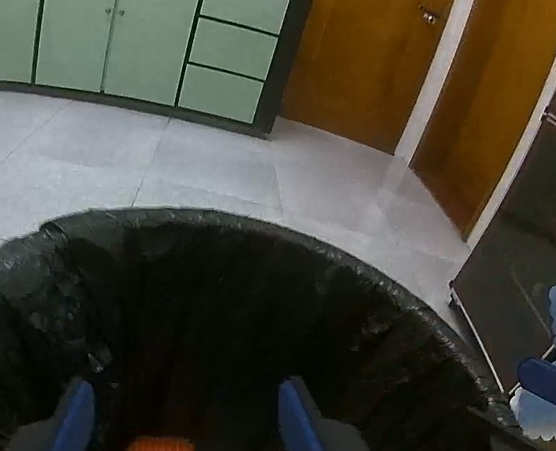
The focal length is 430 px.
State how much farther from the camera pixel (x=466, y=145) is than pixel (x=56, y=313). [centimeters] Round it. 217 centimetres
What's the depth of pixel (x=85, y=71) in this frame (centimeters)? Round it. 179 centimetres
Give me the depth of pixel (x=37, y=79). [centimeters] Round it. 176 centimetres
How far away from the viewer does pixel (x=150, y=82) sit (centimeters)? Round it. 186 centimetres
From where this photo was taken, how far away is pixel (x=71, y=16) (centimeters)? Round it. 163 centimetres
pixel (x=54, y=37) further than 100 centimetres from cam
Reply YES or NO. YES
